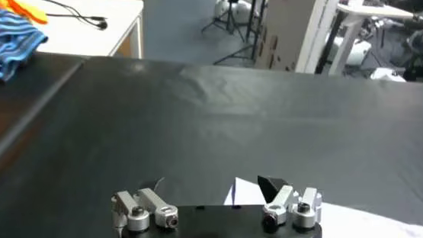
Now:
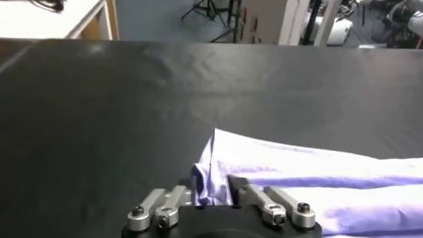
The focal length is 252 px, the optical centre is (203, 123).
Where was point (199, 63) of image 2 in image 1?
[230, 87]
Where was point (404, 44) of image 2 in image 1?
out of view
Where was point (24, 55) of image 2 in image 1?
[78, 70]
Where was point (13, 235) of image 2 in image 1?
[89, 225]
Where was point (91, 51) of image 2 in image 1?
[135, 70]
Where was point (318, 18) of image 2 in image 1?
[337, 39]
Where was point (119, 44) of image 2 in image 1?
[158, 64]
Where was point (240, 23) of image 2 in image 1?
[260, 40]
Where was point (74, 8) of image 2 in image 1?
[114, 26]
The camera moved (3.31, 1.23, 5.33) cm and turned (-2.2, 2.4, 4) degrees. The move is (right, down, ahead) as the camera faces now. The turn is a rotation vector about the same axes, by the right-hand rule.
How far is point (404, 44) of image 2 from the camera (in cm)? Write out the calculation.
Match in image 1: out of view, so can't triangulate
Depth by eye ≈ 187.7 cm
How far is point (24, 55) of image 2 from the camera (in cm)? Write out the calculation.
Match in image 1: (78, 70)
Lens distortion: small
Without the rotation = (78, 70) rotated by (2.2, -2.4, -4) degrees = (60, 68)
Shift in x = 60 - 24 = 36 px
Pixels from centre = 60 - 203 = -143 px
Depth = (focal length * move right - pixels from centre * move ahead) / shift = (252 * 3.31 - (-143) * 5.33) / 36 = (834.12 - (-762.19)) / 36 = 1596.31 / 36 = 44.3 cm
